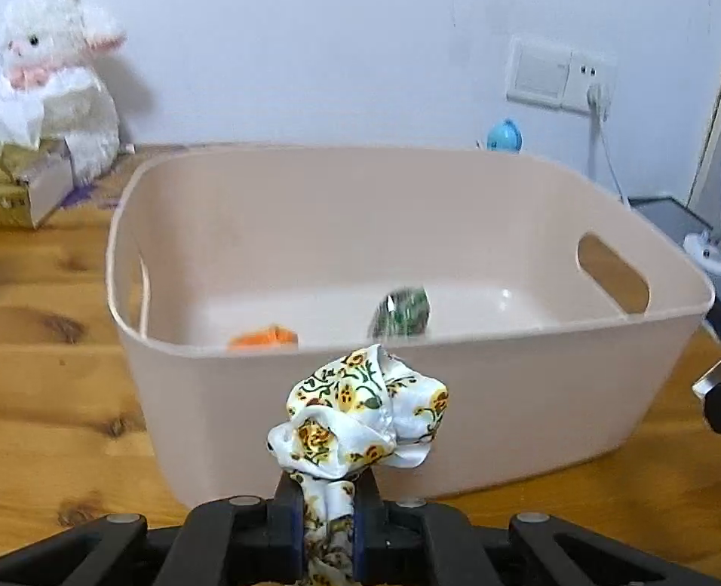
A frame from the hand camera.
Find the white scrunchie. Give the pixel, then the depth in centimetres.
(366, 419), 12.5cm
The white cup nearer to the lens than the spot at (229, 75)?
I can't spot any white cup.
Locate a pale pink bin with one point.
(504, 396)
